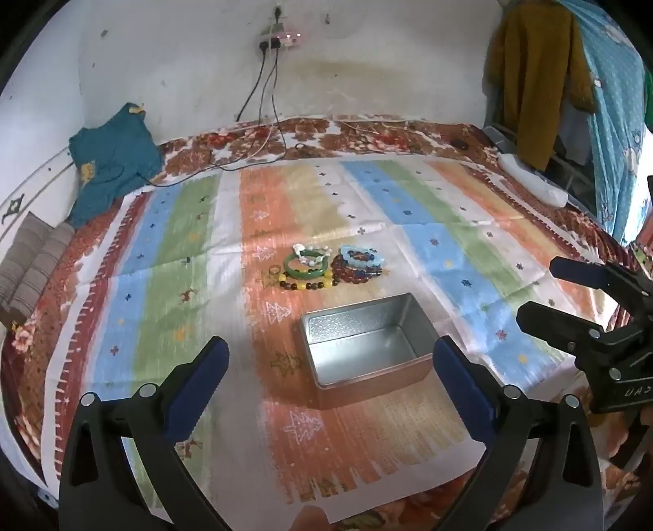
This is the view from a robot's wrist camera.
When you look at this picture and think about how far things are from the camera, which would you say is nearer, the spot at pixel column 234, row 254 or the spot at pixel column 312, row 388? the spot at pixel column 312, row 388
From this vantage point, how far off is the spot at pixel column 462, row 313? around 0.349 meters
At what distance from the camera does the spot at pixel column 341, row 462 appear? around 0.194 meters
What is the distance between the camera and the spot at pixel column 392, row 123? around 1.000 meters
Give the depth of the spot at pixel column 149, row 359 relative to the camera. around 0.264 meters
what is distance between the spot at pixel column 234, row 254 and the spot at pixel column 392, row 123 around 0.983 meters
